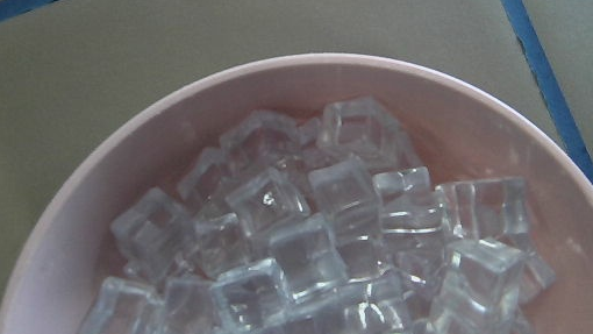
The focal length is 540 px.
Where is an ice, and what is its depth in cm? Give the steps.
Pixel: (304, 249)
Opposite edges: (293, 224), (319, 290)
Apparent span = √((319 - 293)² + (290 - 224)²) = 71 px
True span ≈ 2.6 cm
Distance from the camera = focal length × true span / apparent span = 540 × 2.6 / 71 = 19.8 cm
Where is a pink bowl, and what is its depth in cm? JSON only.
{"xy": [591, 319], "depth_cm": 18.8}
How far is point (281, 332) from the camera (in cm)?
19.7
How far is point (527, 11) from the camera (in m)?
0.28
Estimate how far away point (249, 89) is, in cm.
18.0
